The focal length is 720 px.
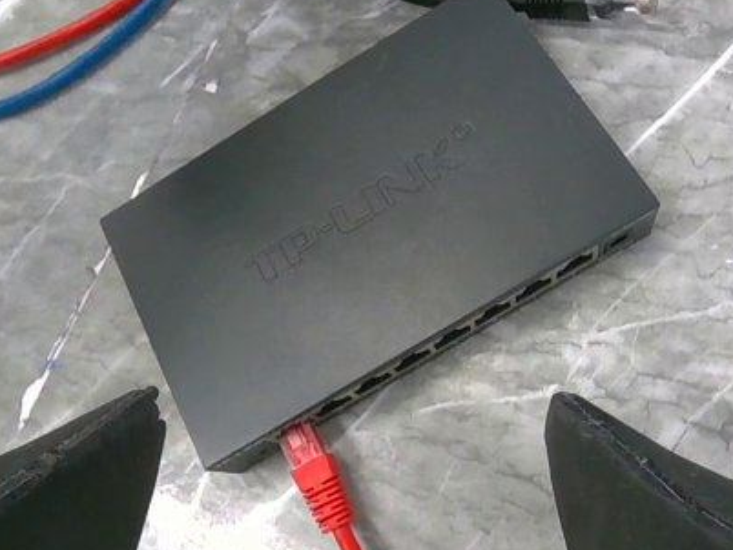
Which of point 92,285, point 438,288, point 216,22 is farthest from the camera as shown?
point 216,22

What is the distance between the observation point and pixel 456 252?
220mm

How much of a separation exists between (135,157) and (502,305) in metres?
0.161

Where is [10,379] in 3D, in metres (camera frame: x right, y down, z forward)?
(-0.138, 0.041, 0.277)

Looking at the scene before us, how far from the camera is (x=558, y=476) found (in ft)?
0.453

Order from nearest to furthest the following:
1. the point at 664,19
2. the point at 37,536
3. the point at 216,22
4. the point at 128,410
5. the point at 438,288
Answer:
the point at 37,536
the point at 128,410
the point at 438,288
the point at 664,19
the point at 216,22

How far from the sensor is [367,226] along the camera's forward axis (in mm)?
230

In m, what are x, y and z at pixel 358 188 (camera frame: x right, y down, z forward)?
(-0.003, -0.028, 0.235)

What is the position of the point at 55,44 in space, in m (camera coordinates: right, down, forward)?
(-0.135, -0.100, 0.319)

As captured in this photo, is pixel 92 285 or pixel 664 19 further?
pixel 92 285

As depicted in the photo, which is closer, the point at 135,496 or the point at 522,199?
the point at 135,496

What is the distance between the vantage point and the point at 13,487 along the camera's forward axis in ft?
0.303

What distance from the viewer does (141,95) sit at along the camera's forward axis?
0.301 m

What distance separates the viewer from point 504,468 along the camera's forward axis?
221 mm

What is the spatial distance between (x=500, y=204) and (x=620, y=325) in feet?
0.178

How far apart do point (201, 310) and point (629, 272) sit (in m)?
0.139

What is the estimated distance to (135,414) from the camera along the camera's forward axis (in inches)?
5.33

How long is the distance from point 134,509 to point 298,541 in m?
0.108

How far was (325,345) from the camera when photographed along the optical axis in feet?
0.728

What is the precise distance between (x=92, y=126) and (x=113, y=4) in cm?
5.4

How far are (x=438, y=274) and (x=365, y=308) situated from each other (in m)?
0.025

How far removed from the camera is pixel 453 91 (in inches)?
9.30

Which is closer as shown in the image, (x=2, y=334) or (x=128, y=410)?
(x=128, y=410)
